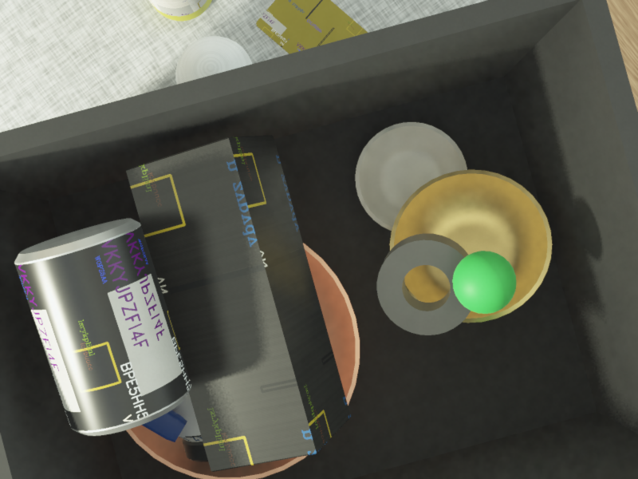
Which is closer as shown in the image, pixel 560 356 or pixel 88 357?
pixel 88 357

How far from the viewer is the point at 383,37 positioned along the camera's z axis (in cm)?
51.1

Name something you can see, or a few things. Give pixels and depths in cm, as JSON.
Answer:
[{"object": "bowl", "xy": [402, 167], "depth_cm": 72.3}, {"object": "box", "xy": [241, 301], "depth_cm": 54.6}]

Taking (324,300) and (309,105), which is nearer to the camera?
(309,105)

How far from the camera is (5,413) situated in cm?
52.1

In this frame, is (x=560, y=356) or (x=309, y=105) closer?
(x=309, y=105)

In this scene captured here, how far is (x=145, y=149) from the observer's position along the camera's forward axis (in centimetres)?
61.5

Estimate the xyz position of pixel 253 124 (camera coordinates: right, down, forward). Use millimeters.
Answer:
(-45, -79, 634)

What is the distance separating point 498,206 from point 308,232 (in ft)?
0.497

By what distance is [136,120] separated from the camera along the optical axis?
1.687ft

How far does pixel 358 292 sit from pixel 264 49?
0.679ft

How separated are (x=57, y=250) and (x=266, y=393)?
149mm

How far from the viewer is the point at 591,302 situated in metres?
0.655

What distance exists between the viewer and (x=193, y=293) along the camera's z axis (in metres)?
0.555

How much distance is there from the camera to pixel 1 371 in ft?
1.745

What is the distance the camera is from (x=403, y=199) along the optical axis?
0.722m

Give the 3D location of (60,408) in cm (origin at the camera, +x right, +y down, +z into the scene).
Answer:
(-17.4, 11.4, 61.9)

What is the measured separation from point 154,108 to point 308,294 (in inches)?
6.27
